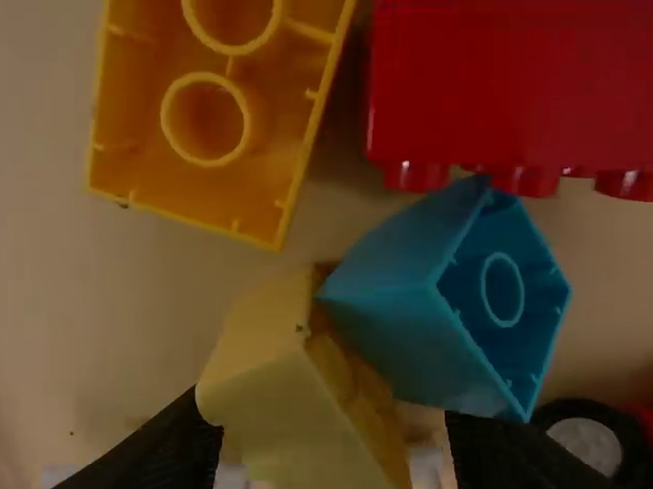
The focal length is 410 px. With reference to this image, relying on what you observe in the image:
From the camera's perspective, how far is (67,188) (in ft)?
0.30

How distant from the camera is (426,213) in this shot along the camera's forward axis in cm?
7.3

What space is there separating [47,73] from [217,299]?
5.8 centimetres

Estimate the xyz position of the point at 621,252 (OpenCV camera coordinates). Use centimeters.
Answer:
(6.7, 0.2, 9.1)

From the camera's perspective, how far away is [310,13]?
0.06 meters

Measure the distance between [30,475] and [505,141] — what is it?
0.501 ft

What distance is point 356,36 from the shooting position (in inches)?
3.09

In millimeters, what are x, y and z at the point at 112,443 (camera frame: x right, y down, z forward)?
(-61, 56, 115)

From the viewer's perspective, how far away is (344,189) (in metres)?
0.09

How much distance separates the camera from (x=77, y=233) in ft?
0.31

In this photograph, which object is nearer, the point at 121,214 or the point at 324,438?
the point at 324,438

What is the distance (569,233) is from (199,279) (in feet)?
0.28

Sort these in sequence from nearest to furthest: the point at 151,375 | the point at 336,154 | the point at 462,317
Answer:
the point at 462,317
the point at 336,154
the point at 151,375

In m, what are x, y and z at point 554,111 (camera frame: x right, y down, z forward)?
(0.030, -0.017, 0.053)

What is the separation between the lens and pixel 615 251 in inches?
3.58

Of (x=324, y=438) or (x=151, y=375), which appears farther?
(x=151, y=375)

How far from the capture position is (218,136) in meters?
0.07

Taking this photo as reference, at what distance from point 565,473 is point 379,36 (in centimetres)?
6.2

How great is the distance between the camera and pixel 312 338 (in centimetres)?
6.3

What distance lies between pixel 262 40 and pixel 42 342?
0.10m

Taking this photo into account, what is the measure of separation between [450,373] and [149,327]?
0.07 meters

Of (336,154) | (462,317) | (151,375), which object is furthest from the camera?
(151,375)

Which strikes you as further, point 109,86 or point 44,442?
point 44,442
